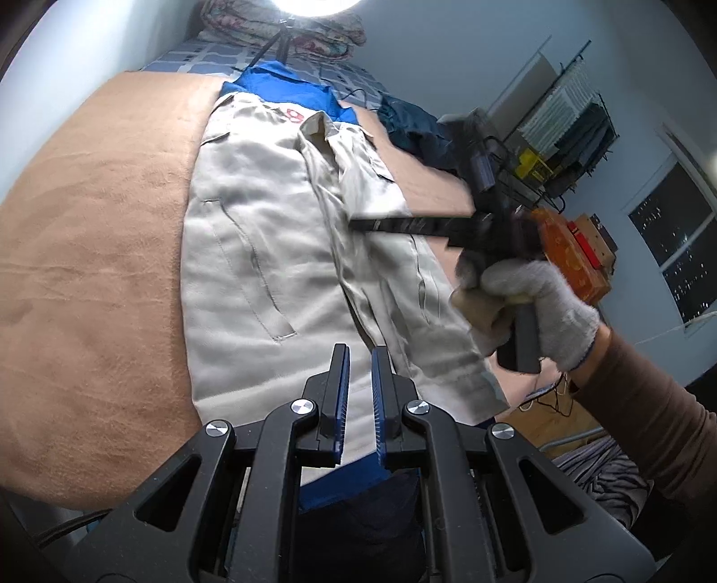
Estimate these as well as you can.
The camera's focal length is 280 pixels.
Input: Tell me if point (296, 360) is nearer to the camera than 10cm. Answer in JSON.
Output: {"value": false}
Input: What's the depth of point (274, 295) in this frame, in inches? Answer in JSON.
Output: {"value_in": 8.5}
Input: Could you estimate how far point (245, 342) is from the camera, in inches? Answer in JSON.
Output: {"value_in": 7.2}
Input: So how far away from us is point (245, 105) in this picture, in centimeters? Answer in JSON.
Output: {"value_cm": 32.3}
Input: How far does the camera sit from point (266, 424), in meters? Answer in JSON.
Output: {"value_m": 0.069}
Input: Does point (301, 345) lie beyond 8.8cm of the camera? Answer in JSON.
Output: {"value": true}
